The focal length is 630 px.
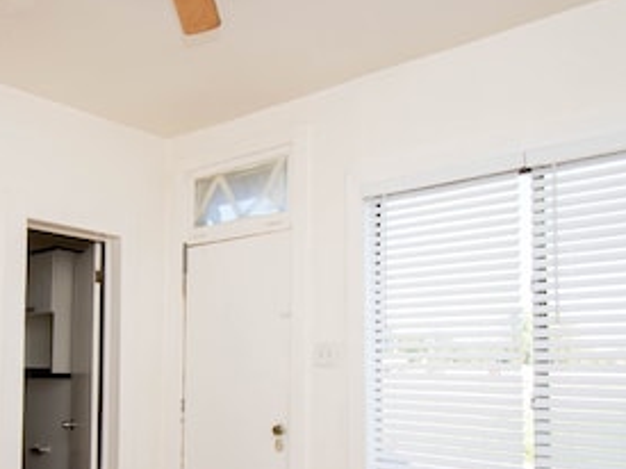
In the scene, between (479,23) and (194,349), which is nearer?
(479,23)

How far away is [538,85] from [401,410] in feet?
4.92

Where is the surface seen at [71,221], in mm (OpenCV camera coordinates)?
(-1370, -72, 3420)

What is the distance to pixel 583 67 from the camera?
286cm

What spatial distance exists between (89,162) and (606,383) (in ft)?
9.15

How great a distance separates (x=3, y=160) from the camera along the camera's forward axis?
3.14 meters

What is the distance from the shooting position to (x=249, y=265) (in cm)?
360

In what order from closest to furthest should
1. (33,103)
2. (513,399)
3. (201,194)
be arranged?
(513,399), (33,103), (201,194)

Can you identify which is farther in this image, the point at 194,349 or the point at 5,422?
the point at 194,349

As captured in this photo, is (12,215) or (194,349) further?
(194,349)

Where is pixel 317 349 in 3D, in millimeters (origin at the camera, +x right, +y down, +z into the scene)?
(6, 601, 3244)

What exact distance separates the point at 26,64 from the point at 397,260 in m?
2.01

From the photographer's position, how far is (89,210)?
140 inches

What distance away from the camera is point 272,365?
3415 mm

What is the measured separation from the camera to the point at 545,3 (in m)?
2.84

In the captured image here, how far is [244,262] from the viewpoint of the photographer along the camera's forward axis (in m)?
3.63

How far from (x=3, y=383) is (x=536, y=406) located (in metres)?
2.46

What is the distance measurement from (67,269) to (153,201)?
41.7 inches

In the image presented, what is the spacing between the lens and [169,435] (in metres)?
3.69

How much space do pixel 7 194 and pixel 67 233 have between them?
45 centimetres

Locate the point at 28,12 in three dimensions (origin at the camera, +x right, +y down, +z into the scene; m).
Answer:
(-1.17, -0.89, 2.56)

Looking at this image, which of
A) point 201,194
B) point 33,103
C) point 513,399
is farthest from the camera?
point 201,194

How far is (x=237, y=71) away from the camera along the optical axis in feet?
10.6
